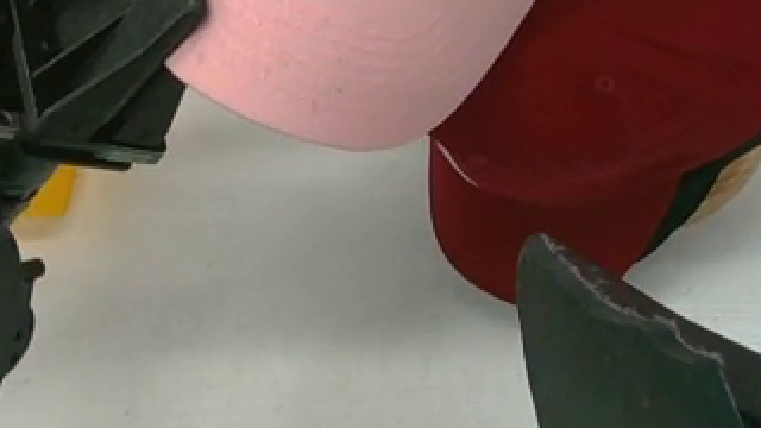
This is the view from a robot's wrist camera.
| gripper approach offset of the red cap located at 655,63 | 0.174 m |
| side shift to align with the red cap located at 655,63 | right 0.141 m |
